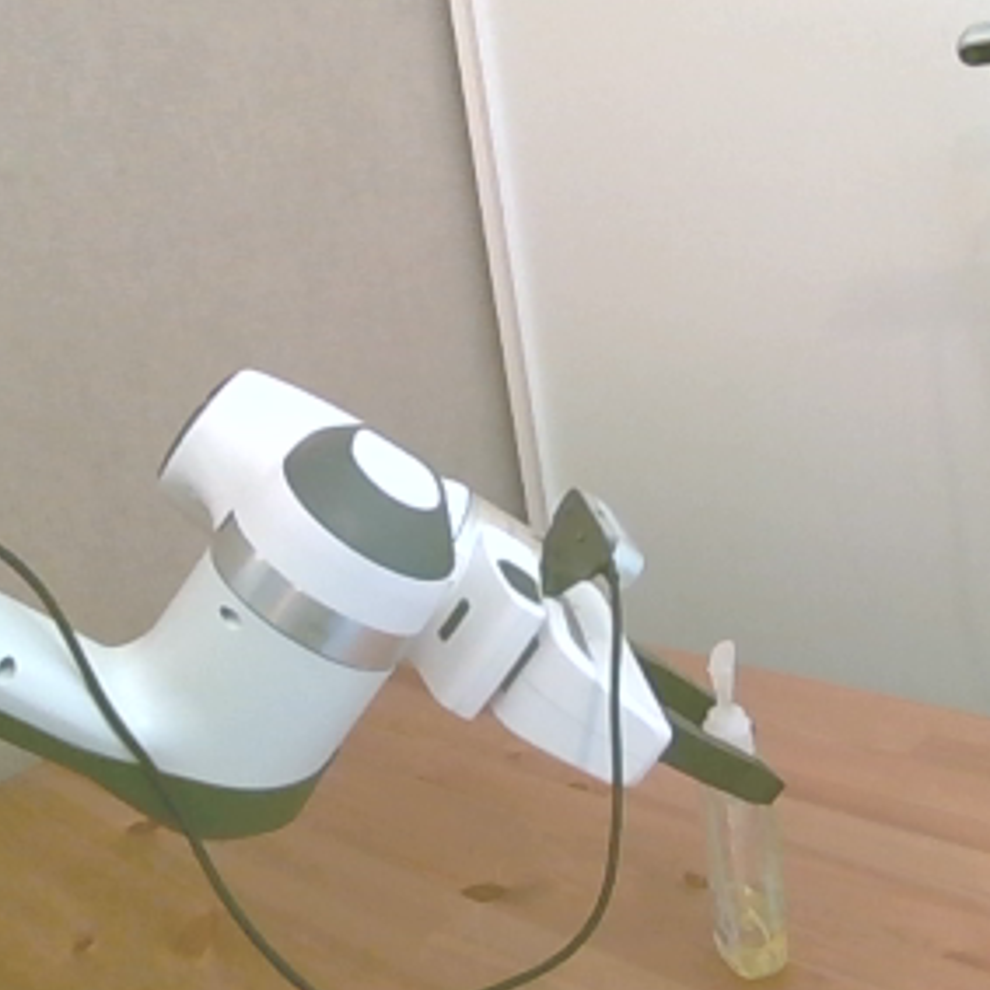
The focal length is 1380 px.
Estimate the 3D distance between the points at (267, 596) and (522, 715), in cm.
13.7
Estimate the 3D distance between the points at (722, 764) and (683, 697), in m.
0.062
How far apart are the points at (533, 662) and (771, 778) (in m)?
0.171
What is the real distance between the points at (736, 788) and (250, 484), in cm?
30.6
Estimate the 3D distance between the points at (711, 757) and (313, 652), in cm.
24.1
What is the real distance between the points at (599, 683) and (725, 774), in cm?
12.8
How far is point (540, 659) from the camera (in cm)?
62.7
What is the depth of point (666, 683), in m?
0.762
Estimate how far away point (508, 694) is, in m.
0.632
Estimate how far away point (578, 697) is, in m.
0.624
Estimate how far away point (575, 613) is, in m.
0.723
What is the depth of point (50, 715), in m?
0.535
